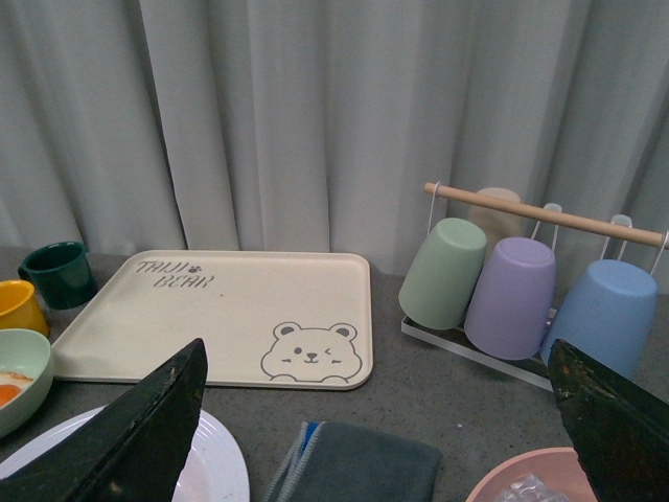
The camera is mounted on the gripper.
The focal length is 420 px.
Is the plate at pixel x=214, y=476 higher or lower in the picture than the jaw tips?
lower
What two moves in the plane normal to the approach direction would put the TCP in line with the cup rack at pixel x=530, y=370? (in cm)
right 20.4 cm, down 26.4 cm
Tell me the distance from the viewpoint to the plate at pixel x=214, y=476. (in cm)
34.0 cm
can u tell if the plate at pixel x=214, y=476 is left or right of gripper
left
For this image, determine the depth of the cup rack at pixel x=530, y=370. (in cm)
45.1 cm
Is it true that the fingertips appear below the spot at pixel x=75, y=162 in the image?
yes
